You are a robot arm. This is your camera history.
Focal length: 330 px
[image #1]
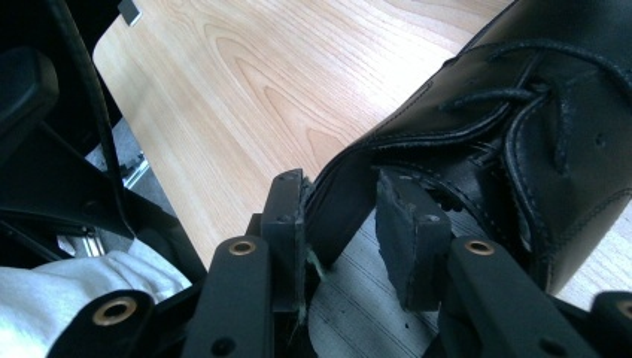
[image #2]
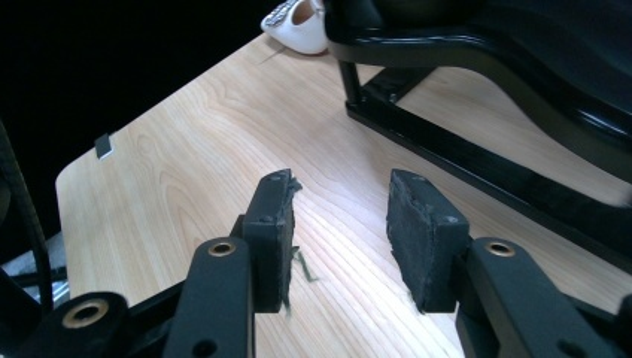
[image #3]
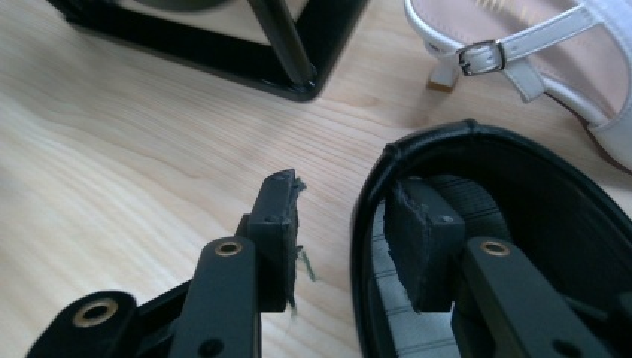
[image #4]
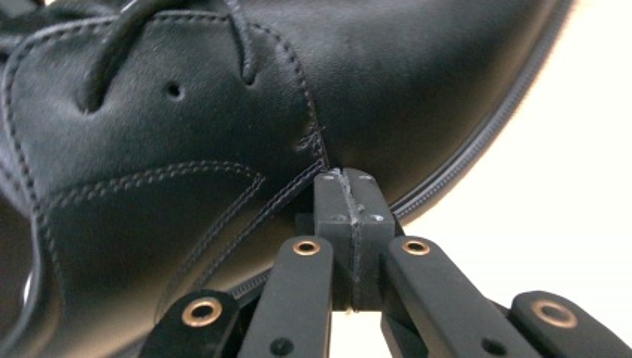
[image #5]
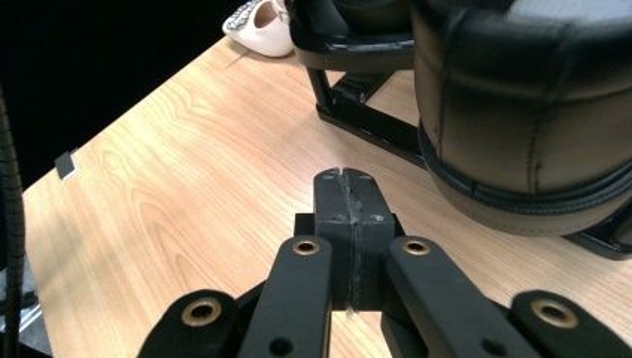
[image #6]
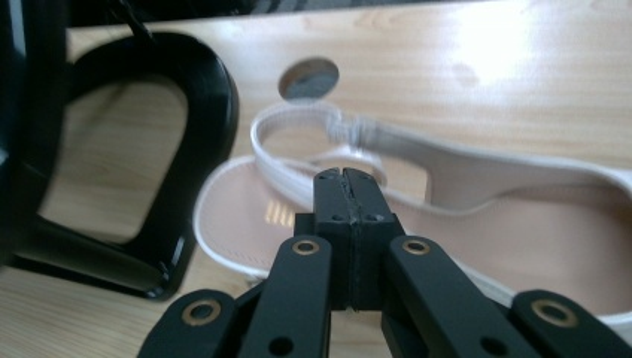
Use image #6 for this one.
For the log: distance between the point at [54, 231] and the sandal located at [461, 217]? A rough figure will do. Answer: 19 centimetres
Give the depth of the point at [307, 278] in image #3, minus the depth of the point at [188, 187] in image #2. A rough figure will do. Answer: -16 centimetres
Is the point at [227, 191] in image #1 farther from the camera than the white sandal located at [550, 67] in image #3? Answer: yes
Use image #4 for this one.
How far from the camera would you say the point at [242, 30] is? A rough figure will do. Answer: 9 centimetres
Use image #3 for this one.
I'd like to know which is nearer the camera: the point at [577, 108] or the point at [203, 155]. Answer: the point at [577, 108]
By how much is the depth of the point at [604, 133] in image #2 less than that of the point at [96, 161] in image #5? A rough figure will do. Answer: 28 centimetres
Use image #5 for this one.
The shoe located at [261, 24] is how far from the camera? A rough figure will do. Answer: 41 centimetres
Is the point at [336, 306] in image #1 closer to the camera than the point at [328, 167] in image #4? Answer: no
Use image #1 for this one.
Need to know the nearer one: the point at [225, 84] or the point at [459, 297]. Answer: the point at [459, 297]
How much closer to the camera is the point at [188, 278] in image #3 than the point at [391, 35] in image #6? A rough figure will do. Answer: 6 centimetres
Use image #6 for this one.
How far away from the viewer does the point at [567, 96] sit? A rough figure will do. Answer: 19 centimetres
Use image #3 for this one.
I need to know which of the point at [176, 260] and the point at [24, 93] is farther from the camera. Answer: the point at [24, 93]
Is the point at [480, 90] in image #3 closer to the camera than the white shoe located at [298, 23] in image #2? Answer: yes
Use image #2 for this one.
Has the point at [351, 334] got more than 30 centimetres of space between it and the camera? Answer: no
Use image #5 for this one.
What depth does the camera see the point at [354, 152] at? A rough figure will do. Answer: 30 centimetres
